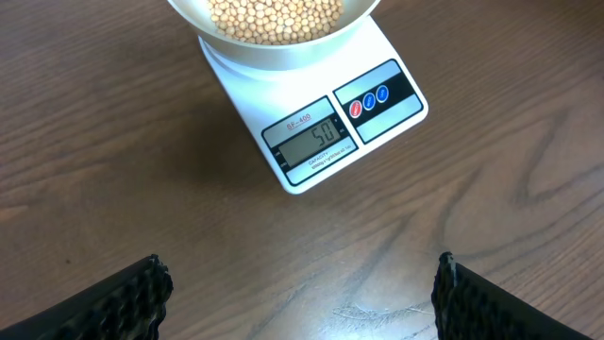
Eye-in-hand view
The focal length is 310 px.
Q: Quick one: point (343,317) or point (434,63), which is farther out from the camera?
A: Point (434,63)
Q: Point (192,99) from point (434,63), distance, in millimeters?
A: 242 mm
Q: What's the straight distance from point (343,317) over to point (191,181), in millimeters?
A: 178 mm
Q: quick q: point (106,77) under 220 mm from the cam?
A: No
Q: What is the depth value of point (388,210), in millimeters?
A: 278 mm
